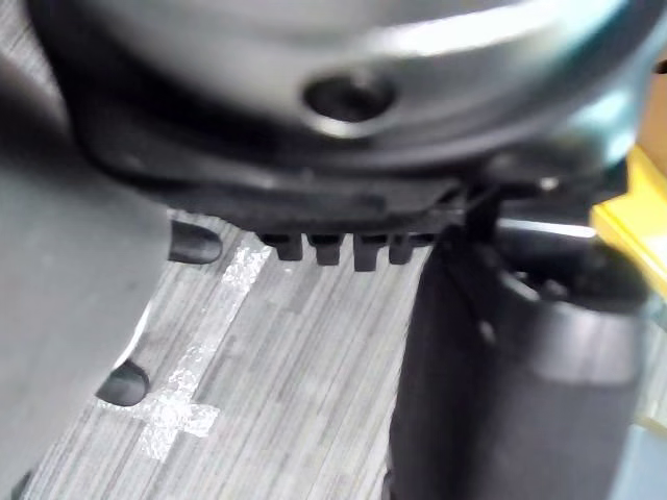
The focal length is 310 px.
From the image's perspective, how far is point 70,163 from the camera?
9.2 cm

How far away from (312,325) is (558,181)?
2.220 ft

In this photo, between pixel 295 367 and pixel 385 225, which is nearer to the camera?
pixel 385 225

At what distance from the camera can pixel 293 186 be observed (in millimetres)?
58

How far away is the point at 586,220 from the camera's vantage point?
52mm

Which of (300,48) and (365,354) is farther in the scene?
(365,354)

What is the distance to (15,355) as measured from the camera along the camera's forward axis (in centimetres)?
9.1

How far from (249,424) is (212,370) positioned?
157 mm

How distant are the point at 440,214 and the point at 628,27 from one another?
3.8 centimetres

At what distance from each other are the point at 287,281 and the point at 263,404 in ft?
0.92

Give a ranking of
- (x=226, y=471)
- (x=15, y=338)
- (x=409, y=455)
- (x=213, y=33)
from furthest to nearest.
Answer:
(x=226, y=471)
(x=15, y=338)
(x=409, y=455)
(x=213, y=33)

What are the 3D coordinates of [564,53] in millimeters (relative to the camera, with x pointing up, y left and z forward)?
(30, -30, 43)

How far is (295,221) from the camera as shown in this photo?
0.244 feet

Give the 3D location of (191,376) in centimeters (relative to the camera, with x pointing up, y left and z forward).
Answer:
(-21.5, 31.0, 61.5)

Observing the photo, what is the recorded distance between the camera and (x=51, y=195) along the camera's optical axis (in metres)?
0.09

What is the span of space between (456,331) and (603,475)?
3.1 centimetres

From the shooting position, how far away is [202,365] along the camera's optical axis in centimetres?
62.1

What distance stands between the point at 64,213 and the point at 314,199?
8.4cm

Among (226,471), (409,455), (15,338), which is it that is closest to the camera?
(409,455)

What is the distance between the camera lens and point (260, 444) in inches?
27.59

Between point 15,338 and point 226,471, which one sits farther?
point 226,471

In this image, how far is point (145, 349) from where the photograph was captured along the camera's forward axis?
1.889ft

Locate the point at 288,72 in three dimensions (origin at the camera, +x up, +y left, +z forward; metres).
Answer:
(0.028, 0.009, 0.044)
